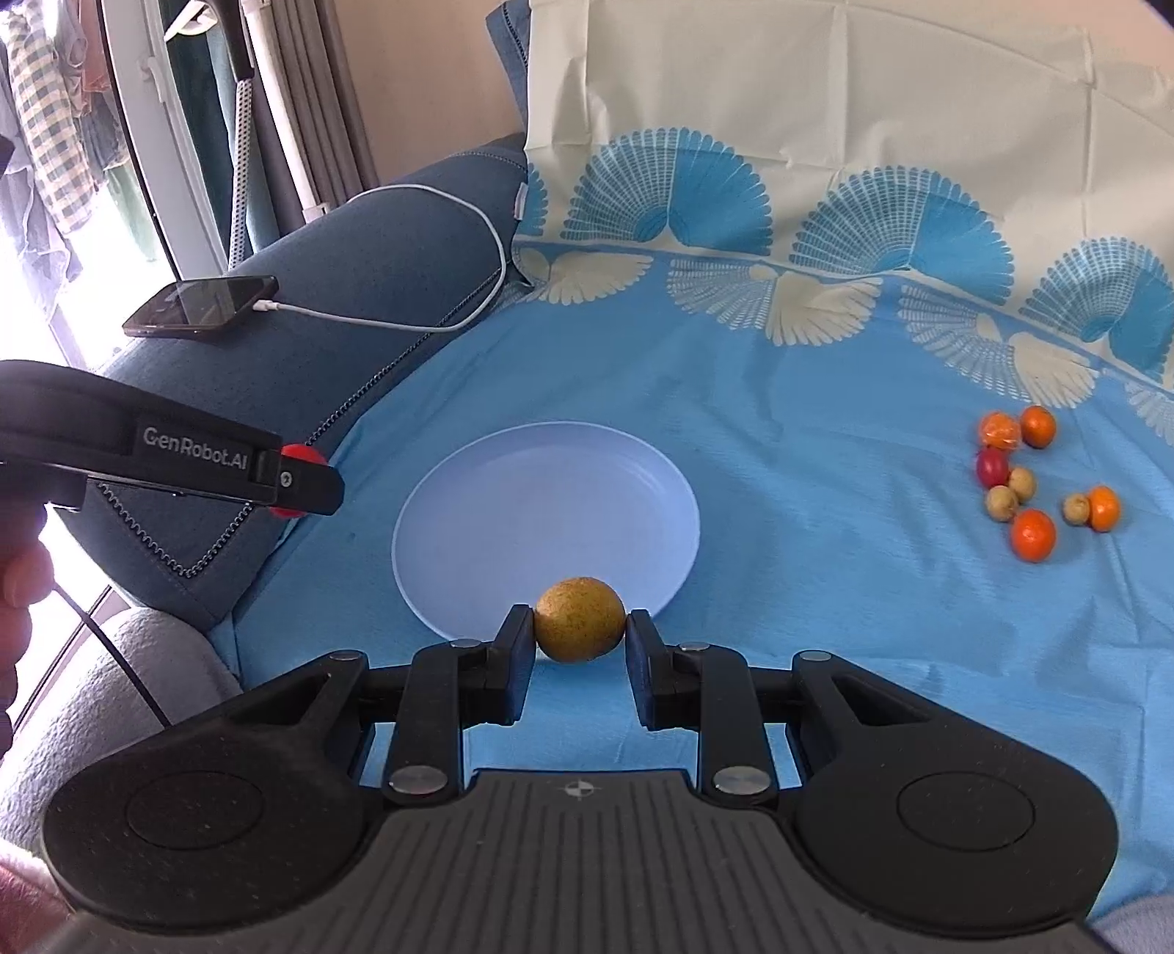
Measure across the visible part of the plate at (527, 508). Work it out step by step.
Physical span ≈ 19.8 cm
Edges: (392, 549), (695, 504)
Span in pixels = √((695 - 392)² + (549 - 504)²) = 306 px
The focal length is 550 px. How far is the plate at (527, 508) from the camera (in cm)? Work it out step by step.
Depth = focal length · physical span / span in pixels = 550 · 19.8 / 306 = 35.6 cm
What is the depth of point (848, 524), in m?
0.35
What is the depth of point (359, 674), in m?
0.09
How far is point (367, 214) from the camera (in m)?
0.49
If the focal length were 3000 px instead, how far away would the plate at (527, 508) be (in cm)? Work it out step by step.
Depth = focal length · physical span / span in pixels = 3000 · 19.8 / 306 = 194.1 cm
